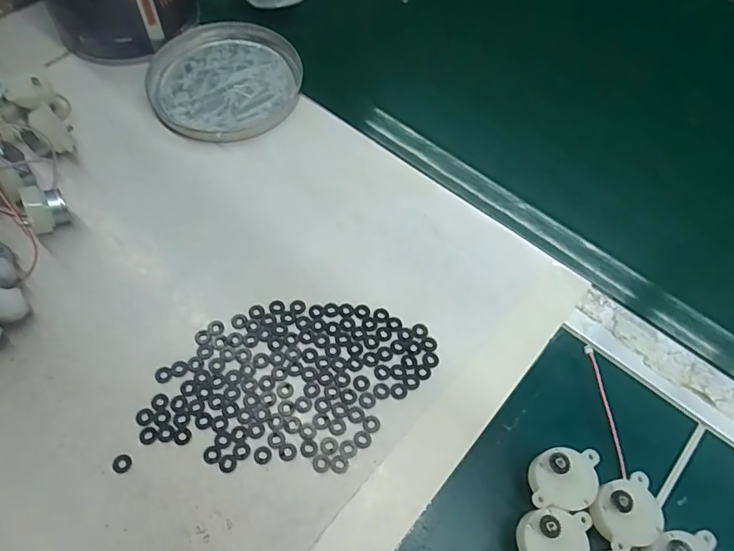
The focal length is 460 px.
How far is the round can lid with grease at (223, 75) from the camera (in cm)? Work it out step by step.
Edge pixels: (145, 80), (303, 80)
True size ≈ 13.7 cm
Size in the image = 303 - 145 = 158 px
Depth = focal length * true size / size in the image = 460 * 13.7 / 158 = 39.9 cm
